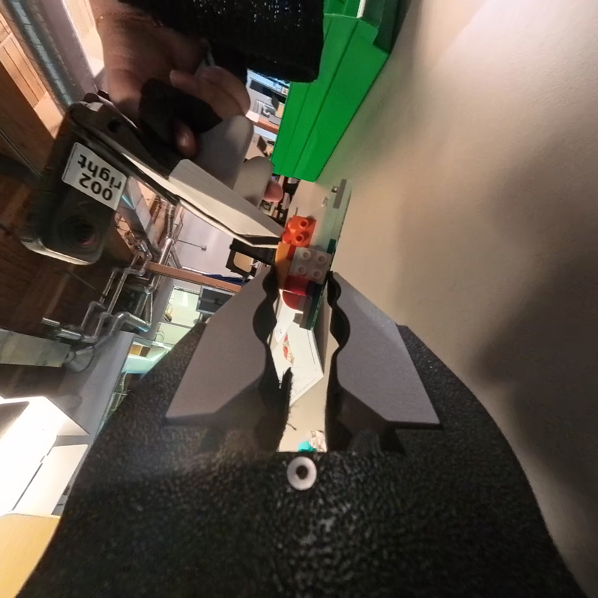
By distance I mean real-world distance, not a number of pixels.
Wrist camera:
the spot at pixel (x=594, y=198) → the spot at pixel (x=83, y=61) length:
351 centimetres.
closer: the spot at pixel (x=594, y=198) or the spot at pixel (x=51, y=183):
The spot at pixel (x=594, y=198).
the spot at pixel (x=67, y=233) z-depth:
18 centimetres.
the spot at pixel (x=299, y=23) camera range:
14 centimetres.
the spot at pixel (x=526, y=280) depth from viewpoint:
9 centimetres.
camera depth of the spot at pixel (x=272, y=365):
8 centimetres.
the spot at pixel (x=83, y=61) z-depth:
217 centimetres.
